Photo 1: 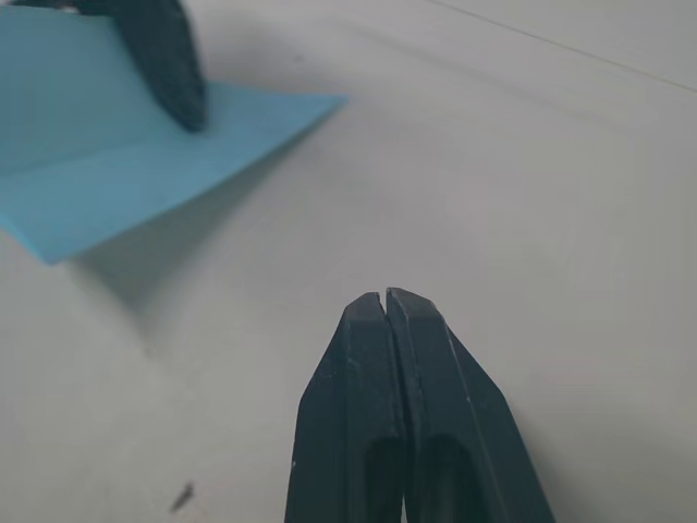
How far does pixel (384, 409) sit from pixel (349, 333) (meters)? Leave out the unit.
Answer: 0.016
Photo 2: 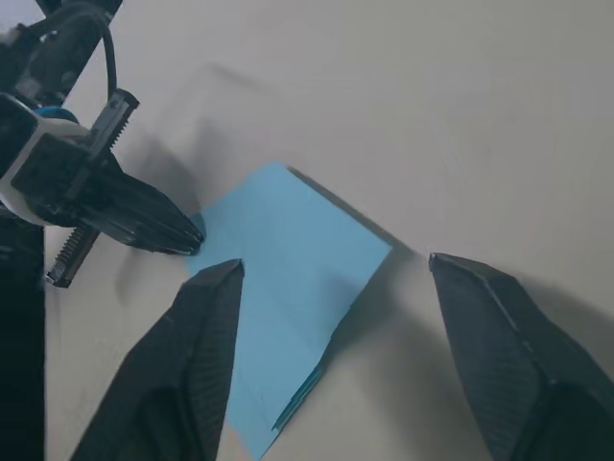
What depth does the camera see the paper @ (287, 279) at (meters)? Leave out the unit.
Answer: 0.143
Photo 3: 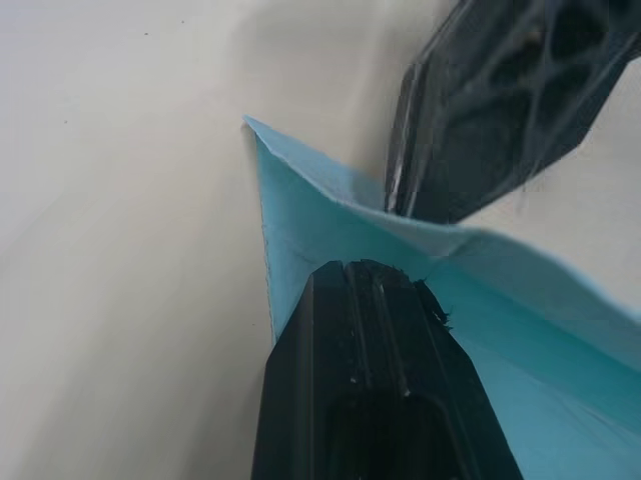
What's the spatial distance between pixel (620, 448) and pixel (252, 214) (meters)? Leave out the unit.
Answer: 0.104
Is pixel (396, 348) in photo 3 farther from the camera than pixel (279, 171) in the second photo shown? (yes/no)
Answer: no
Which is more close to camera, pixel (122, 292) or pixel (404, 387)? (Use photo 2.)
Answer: pixel (404, 387)
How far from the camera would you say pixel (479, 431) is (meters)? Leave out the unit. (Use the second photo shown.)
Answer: 0.086
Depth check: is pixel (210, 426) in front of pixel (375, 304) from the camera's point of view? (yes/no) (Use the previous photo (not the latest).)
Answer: yes
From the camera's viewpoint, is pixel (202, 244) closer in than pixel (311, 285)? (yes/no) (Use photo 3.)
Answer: no
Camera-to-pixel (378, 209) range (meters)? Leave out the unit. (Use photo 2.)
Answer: 0.134
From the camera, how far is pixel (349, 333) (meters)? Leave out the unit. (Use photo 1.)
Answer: 0.073
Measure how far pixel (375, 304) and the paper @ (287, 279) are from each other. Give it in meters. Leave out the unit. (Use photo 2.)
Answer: 0.038
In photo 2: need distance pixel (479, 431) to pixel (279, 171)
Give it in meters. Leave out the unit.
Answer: 0.126
